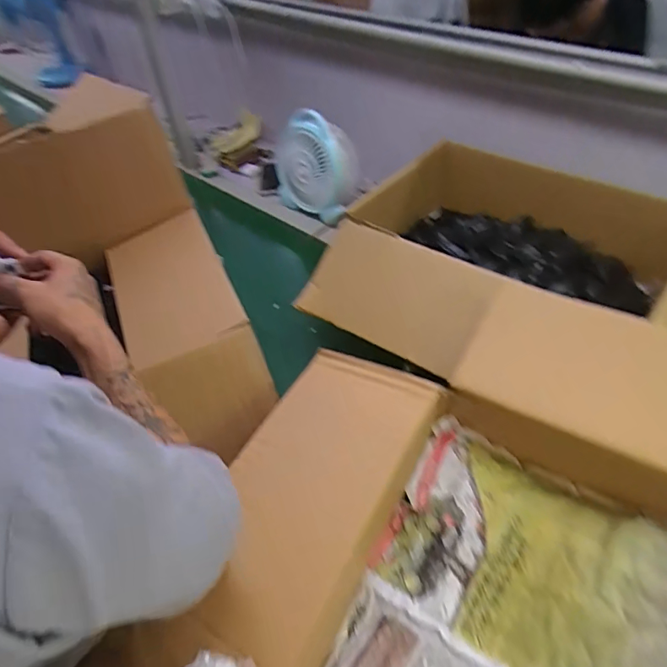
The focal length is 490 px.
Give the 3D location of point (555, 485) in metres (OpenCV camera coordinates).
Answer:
(0.278, 0.191, 0.608)

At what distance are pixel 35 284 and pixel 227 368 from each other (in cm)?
28.4

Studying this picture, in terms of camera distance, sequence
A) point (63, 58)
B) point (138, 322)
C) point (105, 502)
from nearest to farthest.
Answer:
1. point (105, 502)
2. point (138, 322)
3. point (63, 58)

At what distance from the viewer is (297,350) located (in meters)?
1.015

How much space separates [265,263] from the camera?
4.465ft

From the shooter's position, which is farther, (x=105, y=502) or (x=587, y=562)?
(x=587, y=562)

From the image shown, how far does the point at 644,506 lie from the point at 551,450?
4.42 inches

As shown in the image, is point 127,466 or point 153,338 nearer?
point 127,466

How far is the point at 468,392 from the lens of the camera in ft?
1.955

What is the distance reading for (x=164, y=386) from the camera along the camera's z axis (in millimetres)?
713

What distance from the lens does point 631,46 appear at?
1.570 meters

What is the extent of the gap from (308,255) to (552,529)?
35.58 inches

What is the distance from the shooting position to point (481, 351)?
23.56 inches

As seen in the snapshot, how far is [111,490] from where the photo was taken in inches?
9.99

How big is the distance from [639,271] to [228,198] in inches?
45.24

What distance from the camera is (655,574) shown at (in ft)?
1.740

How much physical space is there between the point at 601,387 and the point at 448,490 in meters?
0.232

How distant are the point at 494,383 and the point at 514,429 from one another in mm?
61

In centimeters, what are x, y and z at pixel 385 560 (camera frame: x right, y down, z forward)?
(6.0, 26.4, 56.5)

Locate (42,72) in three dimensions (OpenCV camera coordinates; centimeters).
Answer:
(-97.7, -87.8, 163.0)

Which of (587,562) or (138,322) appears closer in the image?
(587,562)

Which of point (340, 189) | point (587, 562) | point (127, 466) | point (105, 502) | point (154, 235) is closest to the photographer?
point (105, 502)

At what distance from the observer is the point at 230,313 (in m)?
0.989
